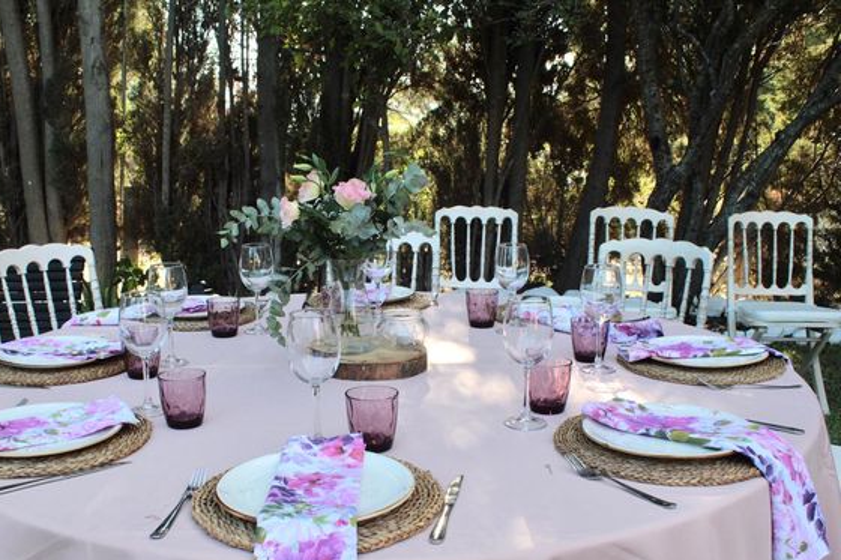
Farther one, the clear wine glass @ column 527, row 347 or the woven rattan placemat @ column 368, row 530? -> the clear wine glass
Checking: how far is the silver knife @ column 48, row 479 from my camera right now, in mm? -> 1788 millimetres
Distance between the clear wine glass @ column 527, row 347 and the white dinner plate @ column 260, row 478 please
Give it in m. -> 0.519 metres
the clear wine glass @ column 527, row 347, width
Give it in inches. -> 2.9 inches
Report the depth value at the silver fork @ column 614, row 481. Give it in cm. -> 176.4 centimetres
